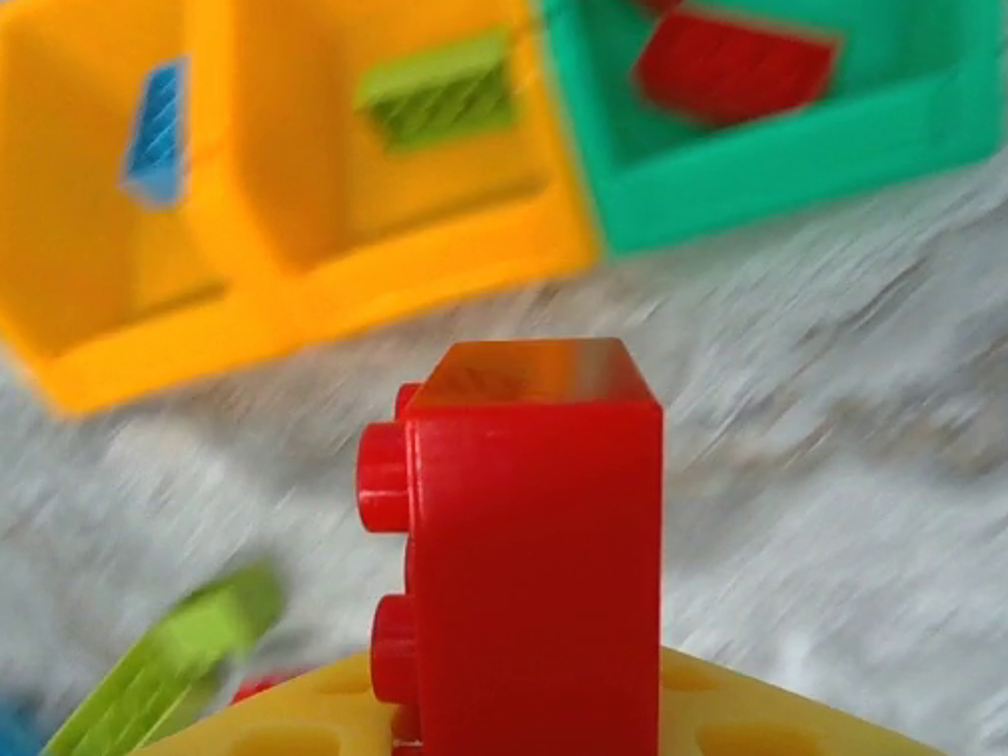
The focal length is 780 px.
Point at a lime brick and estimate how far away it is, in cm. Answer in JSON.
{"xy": [436, 90], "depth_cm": 30.4}
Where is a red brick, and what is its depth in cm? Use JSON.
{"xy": [521, 591], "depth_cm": 5.6}
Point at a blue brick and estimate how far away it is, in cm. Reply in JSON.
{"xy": [158, 128], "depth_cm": 32.7}
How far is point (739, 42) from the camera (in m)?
0.265
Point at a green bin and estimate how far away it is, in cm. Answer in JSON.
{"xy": [791, 180], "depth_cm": 23.7}
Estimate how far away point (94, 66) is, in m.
0.359
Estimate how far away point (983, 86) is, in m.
0.216
